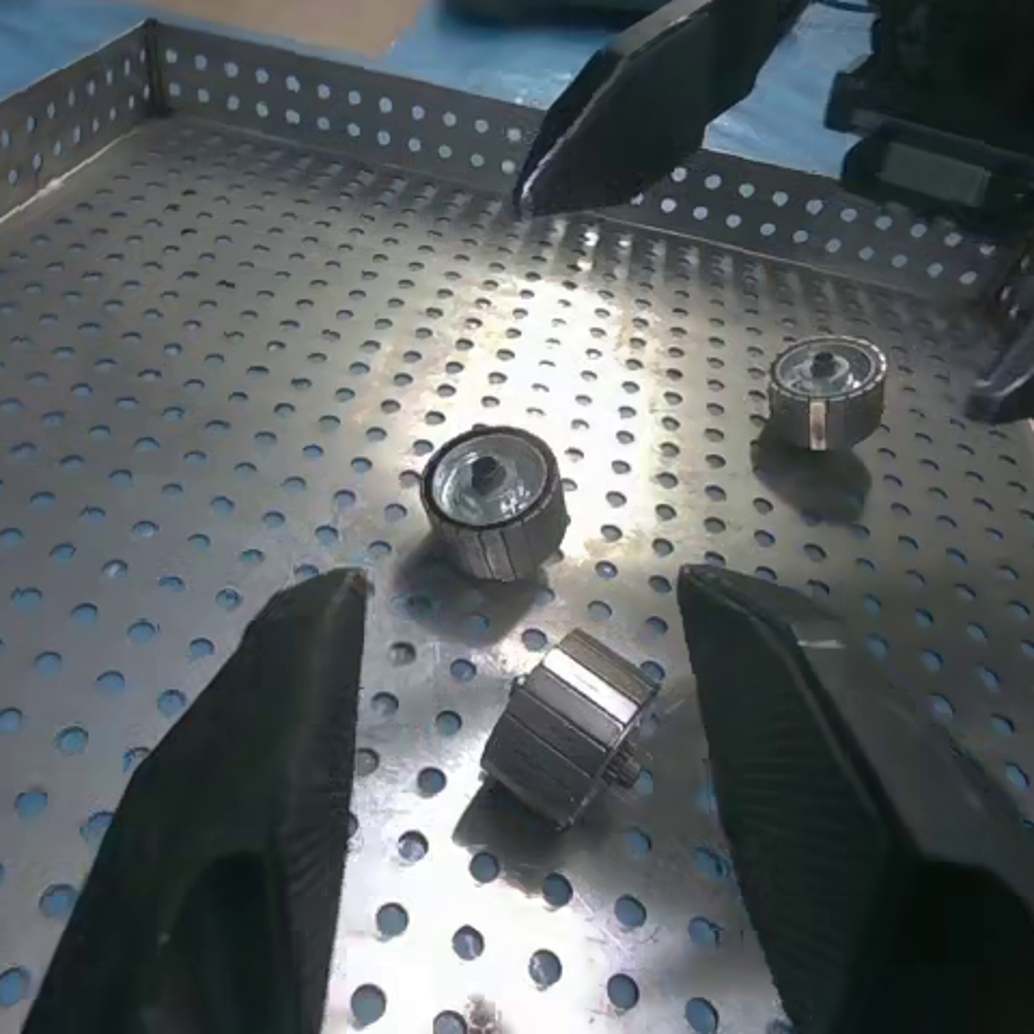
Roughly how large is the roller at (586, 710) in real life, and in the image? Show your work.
True size: about 3.5 cm
Opposite edges: (522, 803), (623, 658)
Apparent size = sqrt((623 - 522)^2 + (803 - 658)^2) = 177 px
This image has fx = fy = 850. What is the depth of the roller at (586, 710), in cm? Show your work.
Depth = focal length * true size / apparent size = 850 * 3.5 / 177 = 16.8 cm
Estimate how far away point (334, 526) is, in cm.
22.7
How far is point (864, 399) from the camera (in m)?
0.253
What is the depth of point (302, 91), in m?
0.380
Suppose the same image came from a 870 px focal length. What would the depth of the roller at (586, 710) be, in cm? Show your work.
Depth = focal length * true size / apparent size = 870 * 3.5 / 177 = 17.2 cm
